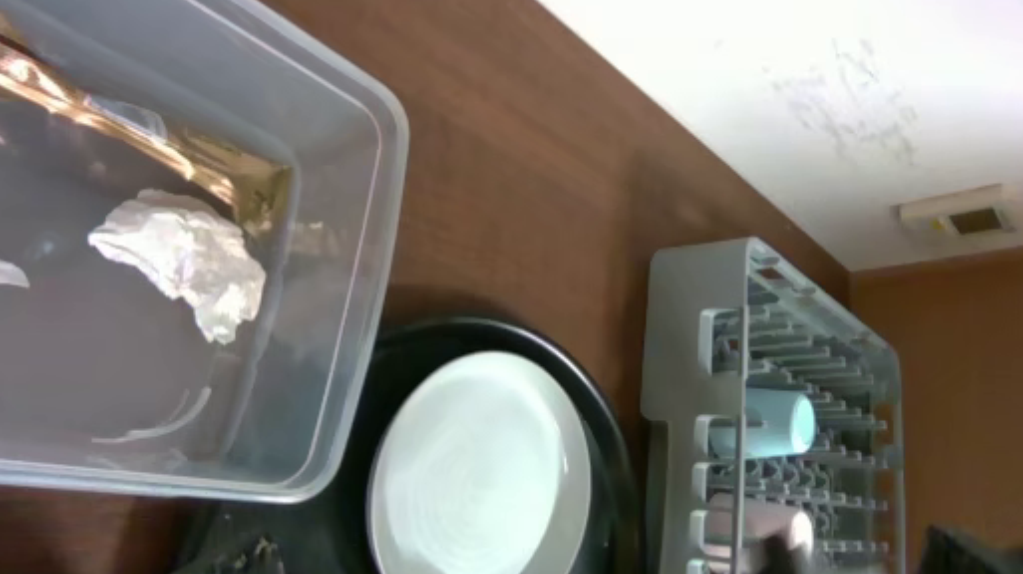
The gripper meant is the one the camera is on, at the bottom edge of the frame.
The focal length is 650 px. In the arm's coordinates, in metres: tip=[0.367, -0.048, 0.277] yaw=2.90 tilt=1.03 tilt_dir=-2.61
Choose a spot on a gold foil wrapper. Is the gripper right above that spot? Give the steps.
Gold foil wrapper: at (246, 180)
Where the gripper would land: (156, 496)
Gap right in the picture ≈ 0.038 m
Gap up in the picture ≈ 0.146 m
Picture right, in the arm's axes = (cos(yaw), sin(yaw)) = (cos(2.90), sin(2.90)) = (-0.971, 0.239)
Picture up, in the arm's axes = (-sin(yaw), cos(yaw)) = (-0.239, -0.971)
Move = gap right × picture right + gap up × picture up = 0.038 × (-0.971, 0.239) + 0.146 × (-0.239, -0.971) = (-0.072, -0.133) m
Goal = tip + move = (0.367, -0.048) + (-0.072, -0.133) = (0.295, -0.181) m
Distance to move = √((-0.072)² + (-0.133)²) = 0.151 m
Lined up (within 0.02 m)? 0.151 ≥ 0.02, so no
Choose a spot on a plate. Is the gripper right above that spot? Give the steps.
Plate: at (479, 471)
Where the gripper would land: (156, 496)
Gap right in the picture ≈ 0.218 m
Gap up in the picture ≈ 0.004 m
Picture right, in the arm's axes = (cos(yaw), sin(yaw)) = (cos(2.90), sin(2.90)) = (-0.971, 0.239)
Picture up, in the arm's axes = (-sin(yaw), cos(yaw)) = (-0.239, -0.971)
Move = gap right × picture right + gap up × picture up = 0.218 × (-0.971, 0.239) + 0.004 × (-0.239, -0.971) = (-0.213, 0.048) m
Goal = tip + move = (0.367, -0.048) + (-0.213, 0.048) = (0.154, 0.000) m
Distance to move = √((-0.213)² + 0.048²) = 0.218 m
Lined up (within 0.02 m)? 0.218 ≥ 0.02, so no
